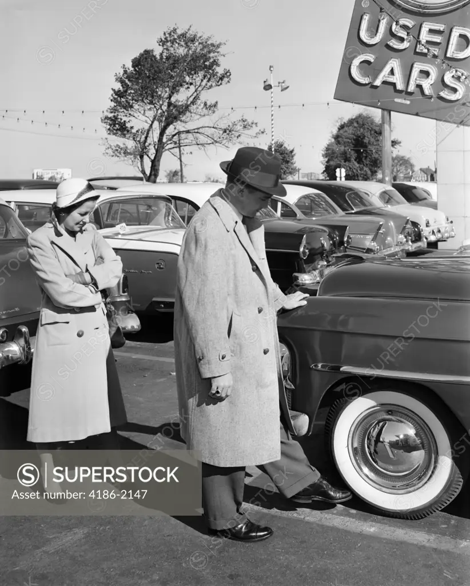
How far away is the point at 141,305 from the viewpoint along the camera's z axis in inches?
298

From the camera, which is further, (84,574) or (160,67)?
(160,67)

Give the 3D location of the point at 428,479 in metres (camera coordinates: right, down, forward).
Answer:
(0.94, 0.91, 3.29)

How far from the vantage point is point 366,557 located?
3.02 meters

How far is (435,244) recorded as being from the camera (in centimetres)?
1759

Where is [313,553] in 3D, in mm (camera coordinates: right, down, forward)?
(358, 1186, 3068)

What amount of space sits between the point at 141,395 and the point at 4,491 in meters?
1.87

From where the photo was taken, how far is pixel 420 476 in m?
3.32

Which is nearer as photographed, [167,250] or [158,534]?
[158,534]

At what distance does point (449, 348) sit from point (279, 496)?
128 cm

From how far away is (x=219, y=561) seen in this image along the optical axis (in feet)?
9.88

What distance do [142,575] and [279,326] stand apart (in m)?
1.38

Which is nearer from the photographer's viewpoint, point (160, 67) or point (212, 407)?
point (212, 407)

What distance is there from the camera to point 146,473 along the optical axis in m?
3.97

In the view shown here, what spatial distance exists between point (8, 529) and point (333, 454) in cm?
169

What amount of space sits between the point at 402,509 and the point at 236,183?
179cm

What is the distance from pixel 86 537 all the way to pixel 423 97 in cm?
1650

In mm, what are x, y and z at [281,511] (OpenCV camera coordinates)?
(241, 1143, 3533)

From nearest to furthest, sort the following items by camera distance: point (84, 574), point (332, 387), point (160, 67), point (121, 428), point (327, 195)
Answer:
point (84, 574)
point (332, 387)
point (121, 428)
point (327, 195)
point (160, 67)

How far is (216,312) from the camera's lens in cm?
295

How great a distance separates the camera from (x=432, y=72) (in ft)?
56.6

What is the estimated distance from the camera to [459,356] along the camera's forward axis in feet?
10.2

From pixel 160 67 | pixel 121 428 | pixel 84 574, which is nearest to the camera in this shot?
pixel 84 574
